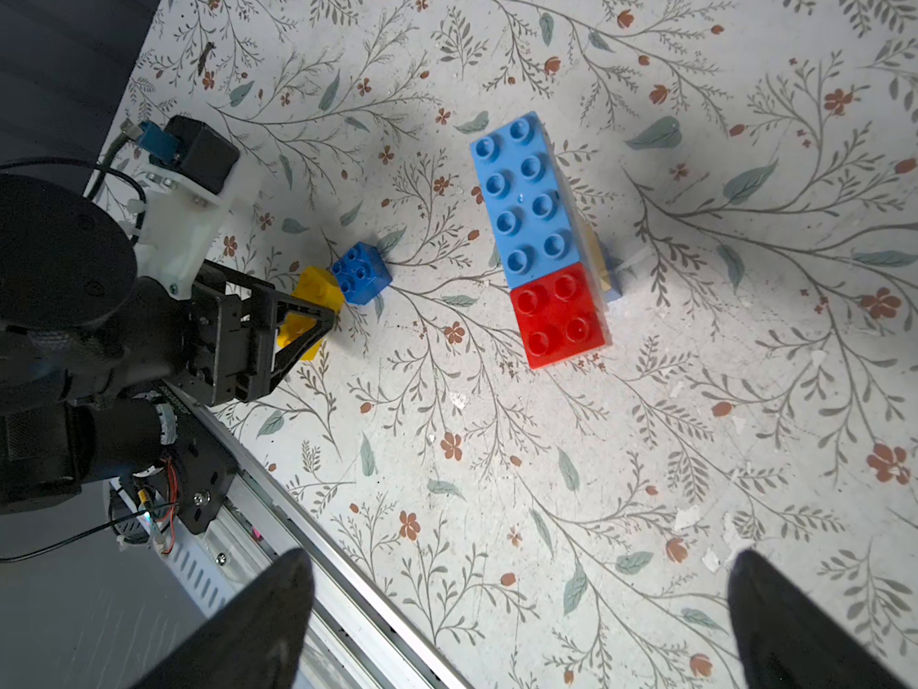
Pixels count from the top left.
<question>Left/right offset of the small blue brick at 363,276 with respect to the end effector? Give it in m.</question>
<answer>Something like 0.119 m to the left.</answer>
<question>How far ahead, along the approach direction, is the small blue brick at 363,276 from the gripper fingers? Give it in m.</question>
<answer>About 0.239 m along the axis.</answer>
